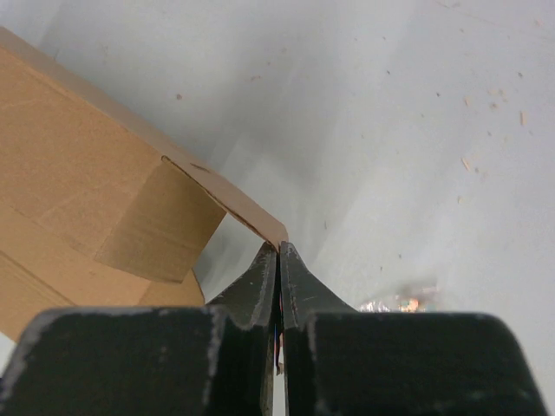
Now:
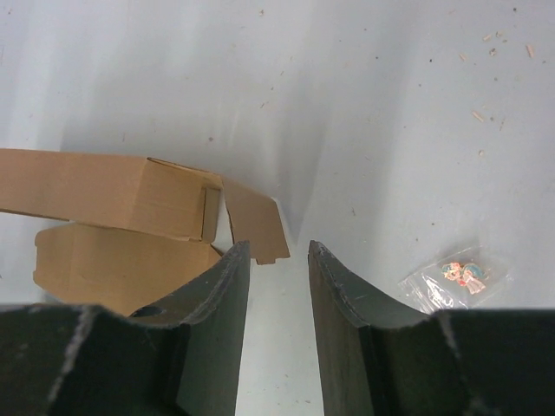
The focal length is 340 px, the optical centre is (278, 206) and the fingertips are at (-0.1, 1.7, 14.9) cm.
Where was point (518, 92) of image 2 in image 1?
[504, 152]
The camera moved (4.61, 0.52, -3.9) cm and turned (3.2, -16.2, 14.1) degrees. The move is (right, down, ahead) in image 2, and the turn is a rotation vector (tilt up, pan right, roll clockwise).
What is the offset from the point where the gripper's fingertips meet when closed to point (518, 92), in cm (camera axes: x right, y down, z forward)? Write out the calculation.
In image 1: (504, 152)
Lens distortion: small
With the camera's turn undone = (504, 152) rotated by (-3.2, 16.2, -14.1) degrees = (648, 78)
Parallax in x = 648 - 518 = 130 px
Pixels from centre = 648 - 278 = 370 px
Depth = (focal length * move right - pixels from centre * move ahead) / parallax = (340 * 4.61 - 370 * (-3.9)) / 130 = (1567.4 - (-1443)) / 130 = 3010.4 / 130 = 23.2 cm
Right of the camera ~ 16.7 cm
Down from the camera ~ -7.9 cm
Offset = (right, down, depth) - fingertips = (16.7, -7.9, 23.2) - (-0.1, 1.7, 14.9) = (16.8, -9.6, 8.3) cm
Would closing now pinch that exact spot? no
